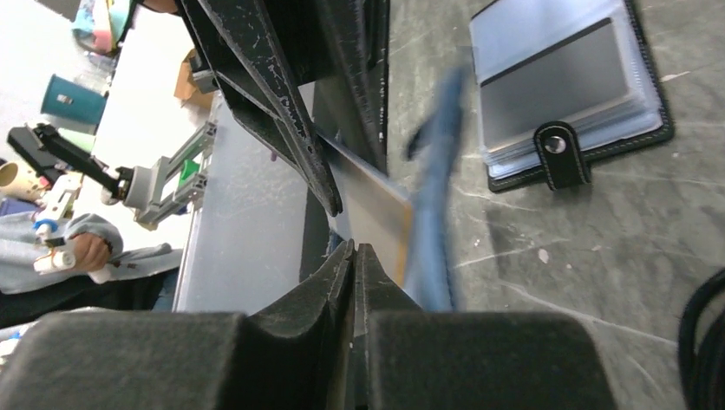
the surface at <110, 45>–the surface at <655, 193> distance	314.1 centimeters.
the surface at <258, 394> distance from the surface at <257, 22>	11.9 centimeters.
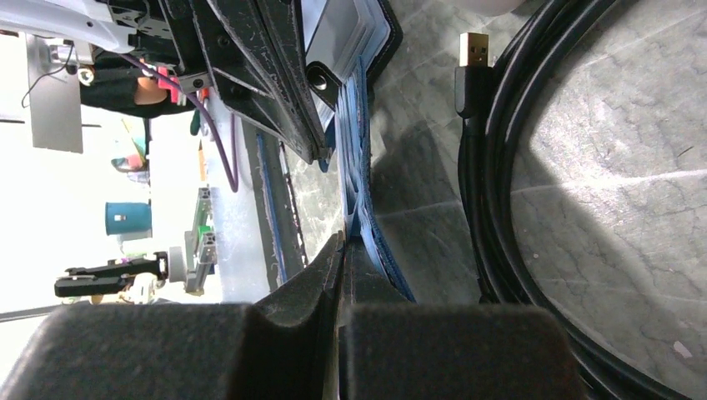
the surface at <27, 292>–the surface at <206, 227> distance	224.5 centimeters.
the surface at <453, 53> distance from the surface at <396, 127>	5.5 centimeters.
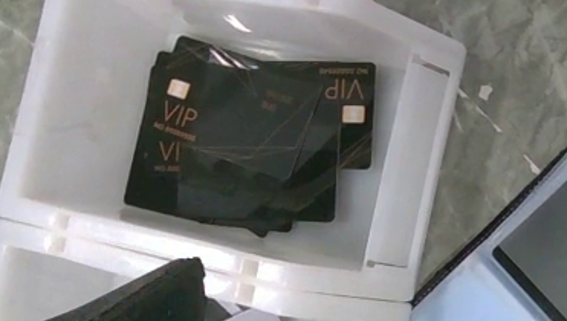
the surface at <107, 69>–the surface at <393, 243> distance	16.3 centimeters.
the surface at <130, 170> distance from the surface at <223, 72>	7.2 centimeters.
